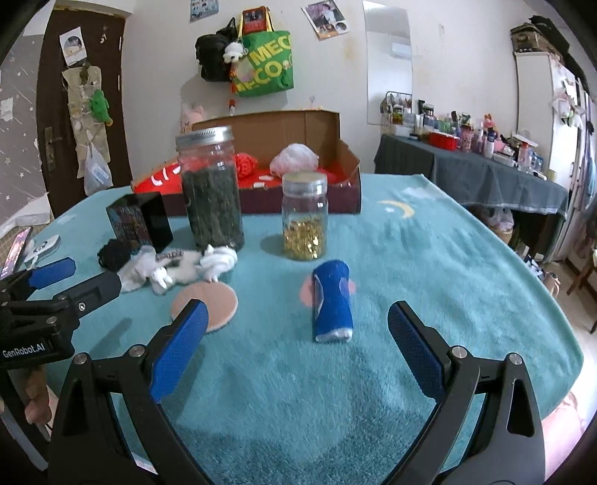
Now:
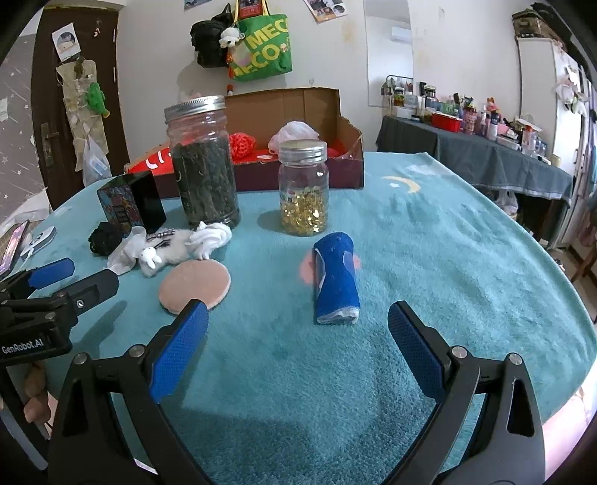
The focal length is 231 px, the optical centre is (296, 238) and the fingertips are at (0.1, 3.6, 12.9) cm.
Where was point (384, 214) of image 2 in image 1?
[379, 240]
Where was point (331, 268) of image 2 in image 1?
[329, 292]
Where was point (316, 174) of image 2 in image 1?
[316, 205]
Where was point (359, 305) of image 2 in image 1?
[352, 326]
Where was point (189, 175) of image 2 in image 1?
[198, 201]
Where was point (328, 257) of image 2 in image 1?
[326, 282]
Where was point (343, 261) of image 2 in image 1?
[339, 287]
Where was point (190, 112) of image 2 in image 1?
[201, 142]
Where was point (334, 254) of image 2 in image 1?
[331, 280]
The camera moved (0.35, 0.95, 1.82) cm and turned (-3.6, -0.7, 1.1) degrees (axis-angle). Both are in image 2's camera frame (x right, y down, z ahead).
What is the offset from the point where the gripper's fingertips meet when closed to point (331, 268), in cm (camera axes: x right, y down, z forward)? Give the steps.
In image 1: (329, 292)
Lens distortion: small
Without the rotation = (329, 292) rotated by (3.6, 0.7, -1.1) degrees = (332, 276)
Disparity in y = 276 - 268 = 8 px, too small to triangulate
Estimated depth ≈ 14.3 cm
Right of the camera = (x - centre x) × depth / focal length = (331 - 296) × 14.3 / 231 = 2.2 cm
Down from the camera = (y - centre y) × depth / focal length = (268 - 238) × 14.3 / 231 = 1.9 cm
From the fingertips = (right, down, depth) - fingertips = (2.2, 1.9, 14.3) - (0.1, 3.6, 12.9) = (2.1, -1.7, 1.4) cm
If I closed now, would that point be between the fingertips? no
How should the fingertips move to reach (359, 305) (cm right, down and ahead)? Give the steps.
In image 1: (352, 326)
Lens distortion: small
Without the rotation = (352, 326) rotated by (3.6, 0.7, -1.1) degrees = (355, 309)
Disparity in x = 355 - 359 = -4 px, too small to triangulate
Estimated depth ≈ 12.3 cm
Right of the camera ≈ 3.6 cm
Down from the camera ≈ 3.8 cm
From the fingertips = (right, down, depth) - fingertips = (3.6, 3.8, 12.3) - (0.1, 3.6, 12.9) = (3.5, 0.2, -0.6) cm
If I closed now, would that point be between the fingertips? maybe
